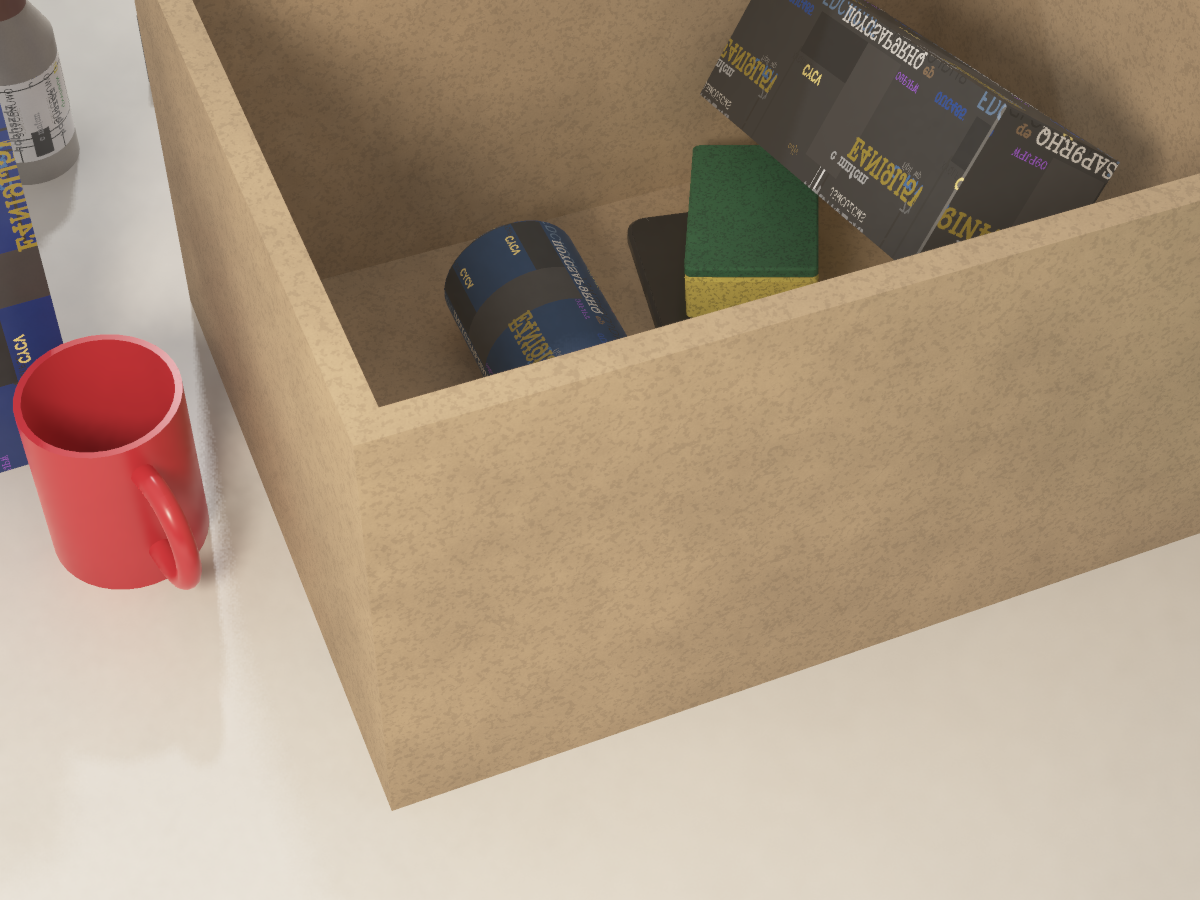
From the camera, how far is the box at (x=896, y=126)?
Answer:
Close to 31.5 in.
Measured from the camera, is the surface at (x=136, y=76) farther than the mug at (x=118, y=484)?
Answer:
yes
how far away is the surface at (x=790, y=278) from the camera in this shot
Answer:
Approximately 35.5 in.
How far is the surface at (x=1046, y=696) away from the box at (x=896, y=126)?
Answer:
About 9.5 in, straight-line.
